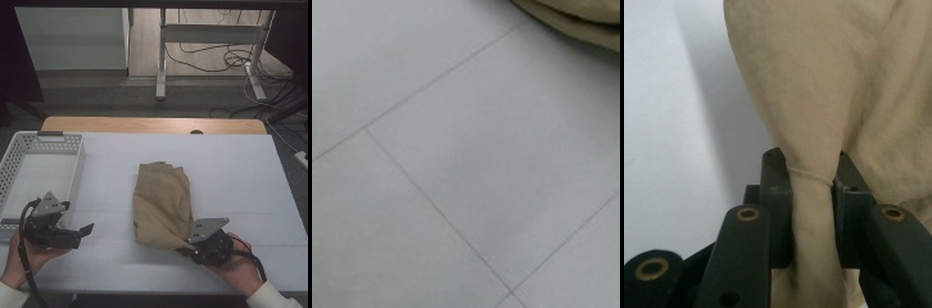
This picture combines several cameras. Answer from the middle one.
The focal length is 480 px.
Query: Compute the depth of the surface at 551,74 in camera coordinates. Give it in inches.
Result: Estimated at 9.1 inches.
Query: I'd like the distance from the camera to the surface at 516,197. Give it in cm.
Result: Around 19.7 centimetres.
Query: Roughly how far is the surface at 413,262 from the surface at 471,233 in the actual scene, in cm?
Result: My estimate is 2.5 centimetres.
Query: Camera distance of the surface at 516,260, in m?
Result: It's roughly 0.185 metres from the lens.
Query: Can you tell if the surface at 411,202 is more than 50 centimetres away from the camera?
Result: no
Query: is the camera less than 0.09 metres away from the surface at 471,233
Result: no
